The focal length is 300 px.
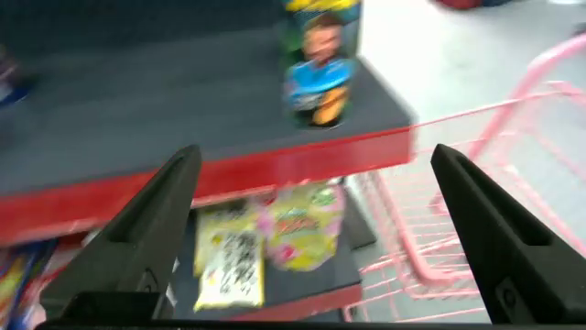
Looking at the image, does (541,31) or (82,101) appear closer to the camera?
(82,101)

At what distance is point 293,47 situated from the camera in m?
0.248

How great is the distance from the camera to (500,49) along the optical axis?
2466mm

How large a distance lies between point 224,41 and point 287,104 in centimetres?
22.2

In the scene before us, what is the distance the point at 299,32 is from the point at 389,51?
245.9 centimetres

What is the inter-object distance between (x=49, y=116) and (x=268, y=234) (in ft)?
1.247

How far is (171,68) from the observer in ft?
1.361

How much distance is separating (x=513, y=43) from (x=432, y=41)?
683 mm

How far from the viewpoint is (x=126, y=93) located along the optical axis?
36.9 cm

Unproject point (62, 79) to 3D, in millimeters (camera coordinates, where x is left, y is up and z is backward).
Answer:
(315, 120, -409)

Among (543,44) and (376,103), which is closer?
(376,103)

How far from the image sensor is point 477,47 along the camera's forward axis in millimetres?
2504

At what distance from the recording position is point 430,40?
8.419ft

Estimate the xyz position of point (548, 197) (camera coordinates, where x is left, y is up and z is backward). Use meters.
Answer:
(-1.205, -0.145, -1.375)

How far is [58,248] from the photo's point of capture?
67.8 centimetres

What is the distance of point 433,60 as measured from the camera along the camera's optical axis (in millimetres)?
2364

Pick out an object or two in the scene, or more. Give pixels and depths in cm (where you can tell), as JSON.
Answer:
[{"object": "pink cart", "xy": [420, 260]}, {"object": "teal can", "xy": [320, 64], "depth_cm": 25.0}]
